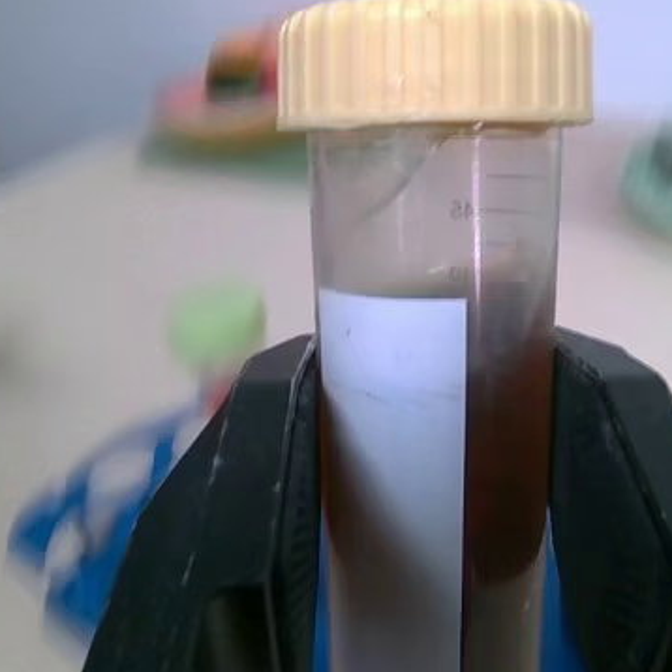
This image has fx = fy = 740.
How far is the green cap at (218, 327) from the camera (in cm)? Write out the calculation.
Physical size ≈ 3.4 cm
Endpoints: (169, 327), (263, 327)
Size in pixels = 263 - 169 = 94 px
Depth = focal length × physical size / size in pixels = 740 × 3.4 / 94 = 26.8 cm
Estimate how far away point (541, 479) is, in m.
0.084
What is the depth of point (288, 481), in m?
0.065
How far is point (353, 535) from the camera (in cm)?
8.3
